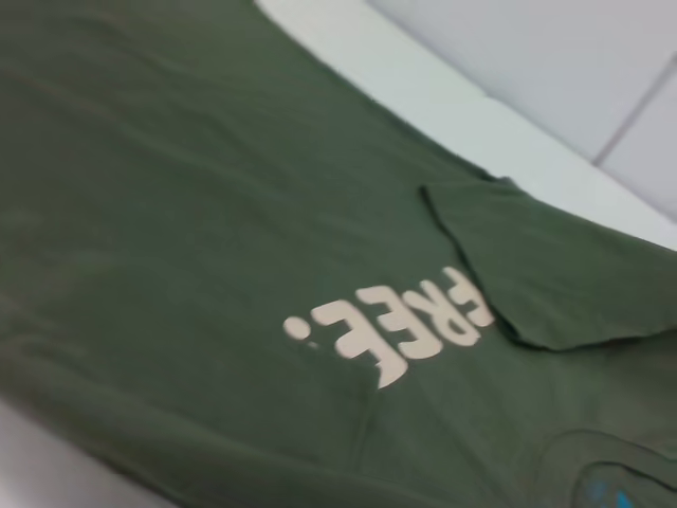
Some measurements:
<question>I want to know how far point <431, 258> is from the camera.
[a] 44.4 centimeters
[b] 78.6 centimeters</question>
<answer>a</answer>
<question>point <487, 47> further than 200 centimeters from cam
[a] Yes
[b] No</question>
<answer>b</answer>
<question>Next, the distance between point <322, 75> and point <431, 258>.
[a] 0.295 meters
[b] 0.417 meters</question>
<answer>a</answer>
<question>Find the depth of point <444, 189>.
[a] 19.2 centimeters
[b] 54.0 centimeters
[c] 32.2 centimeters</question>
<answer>b</answer>
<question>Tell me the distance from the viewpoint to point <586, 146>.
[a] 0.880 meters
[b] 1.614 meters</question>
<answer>a</answer>
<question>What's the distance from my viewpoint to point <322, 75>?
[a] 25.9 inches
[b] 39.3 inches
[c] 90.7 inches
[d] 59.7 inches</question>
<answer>a</answer>
